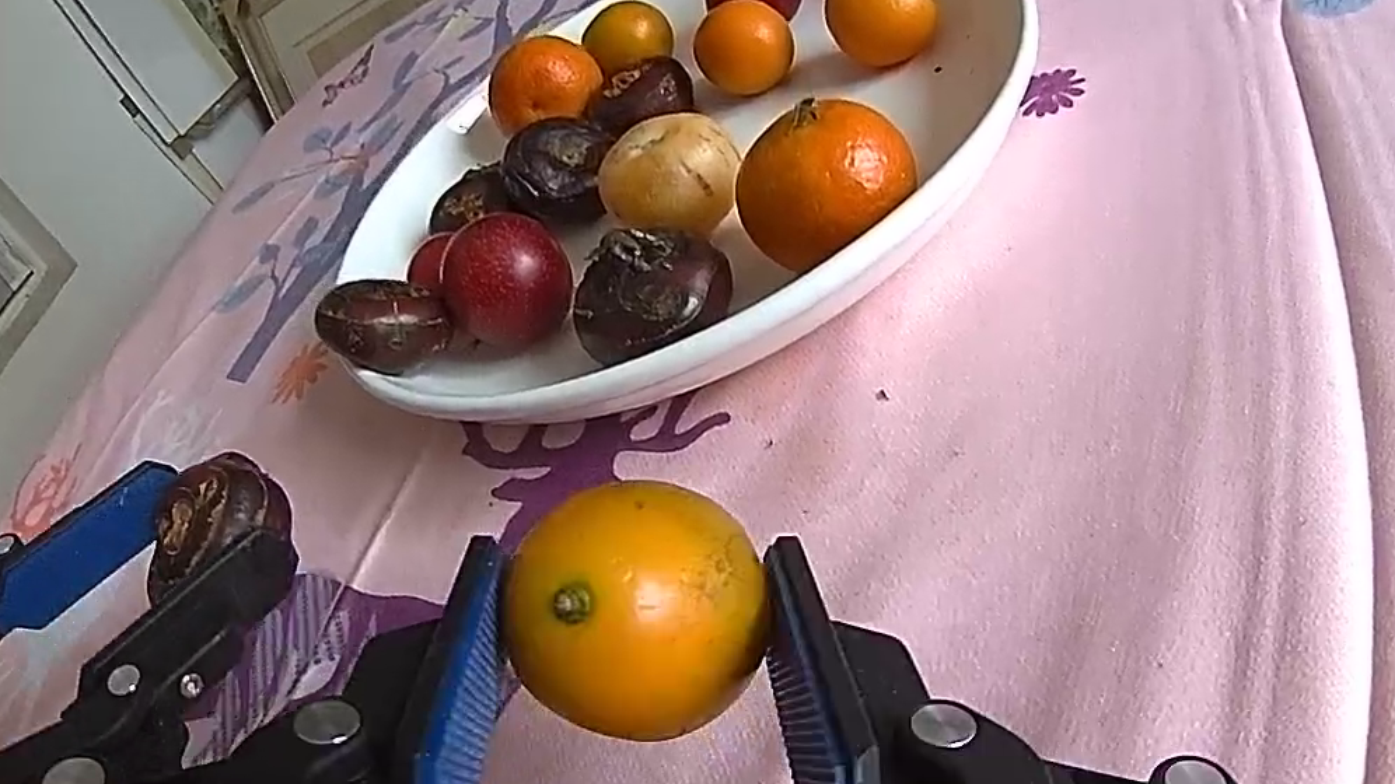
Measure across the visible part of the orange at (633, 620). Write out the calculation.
Actual size: about 3.4 cm
Opposite edges: (608, 734), (664, 483)
Size in the image = sqrt((664 - 608)^2 + (734 - 483)^2) = 257 px
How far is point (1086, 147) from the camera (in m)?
0.214
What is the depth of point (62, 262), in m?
1.209
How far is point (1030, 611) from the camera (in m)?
0.143
